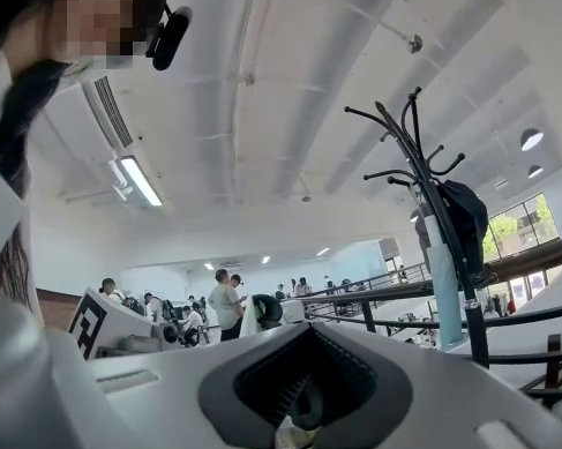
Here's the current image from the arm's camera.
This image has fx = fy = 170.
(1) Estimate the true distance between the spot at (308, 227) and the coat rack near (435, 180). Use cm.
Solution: roughly 389.5 centimeters
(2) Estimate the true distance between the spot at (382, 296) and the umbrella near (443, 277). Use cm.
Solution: roughly 73.0 centimeters
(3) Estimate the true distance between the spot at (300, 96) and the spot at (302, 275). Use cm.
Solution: roughly 424.3 centimeters
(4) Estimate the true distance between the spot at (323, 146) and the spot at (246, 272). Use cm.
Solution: roughly 377.9 centimeters
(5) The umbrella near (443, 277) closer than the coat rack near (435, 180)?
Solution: yes
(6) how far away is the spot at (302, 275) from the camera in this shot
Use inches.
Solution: roughly 192.1 inches
